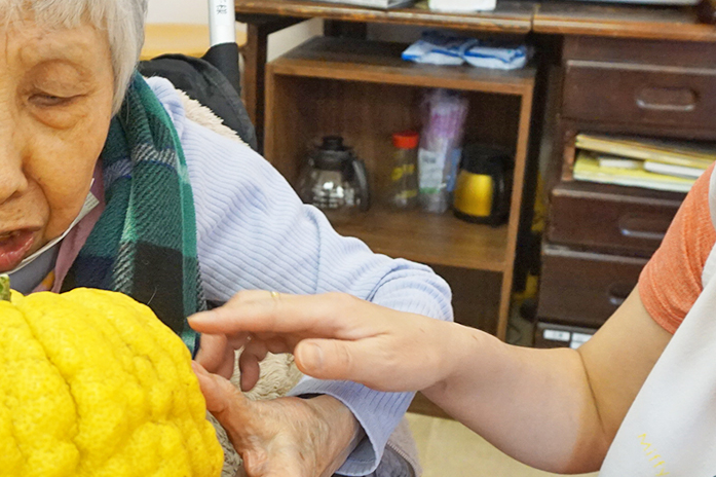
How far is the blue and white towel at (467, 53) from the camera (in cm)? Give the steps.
Edges: (408, 46), (529, 58)
Physical span ~ 34.7 cm
Apparent span = sqrt((529 - 408)**2 + (58 - 46)**2) = 122 px
Focal length ~ 840 px
Distance = focal length * physical span / apparent span = 840 * 34.7 / 122 = 238.9 cm
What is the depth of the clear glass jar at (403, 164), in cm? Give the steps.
Edges: (406, 130), (403, 209)
Physical span ~ 26.4 cm
Apparent span = sqrt((406 - 403)**2 + (209 - 130)**2) = 79 px
Distance = focal length * physical span / apparent span = 840 * 26.4 / 79 = 280.7 cm
